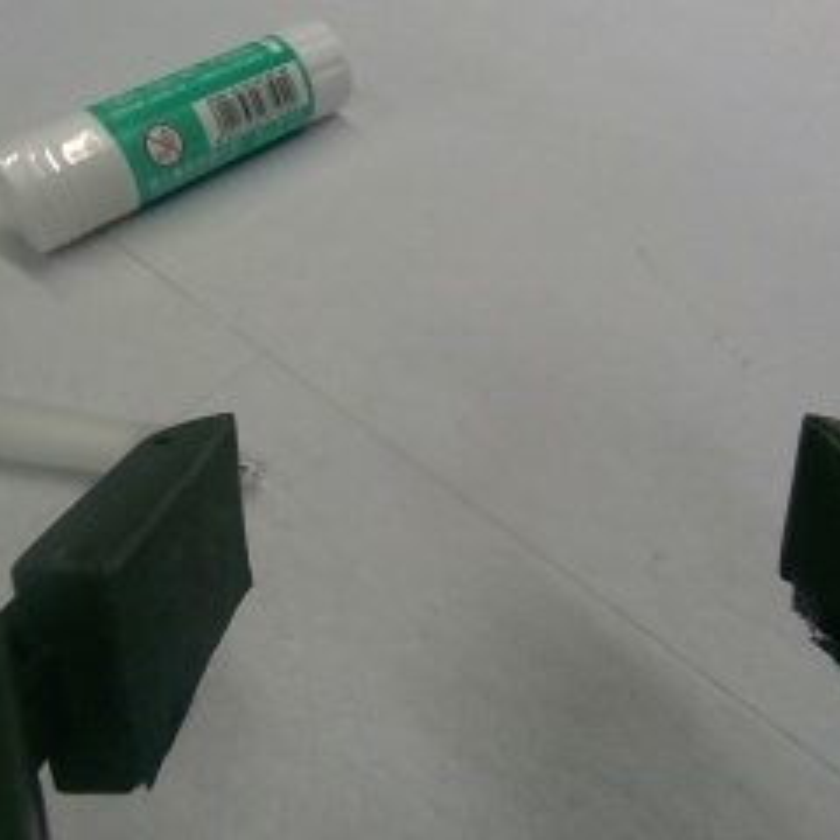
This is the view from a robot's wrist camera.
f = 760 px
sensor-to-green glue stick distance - 173 mm
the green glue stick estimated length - 96 mm
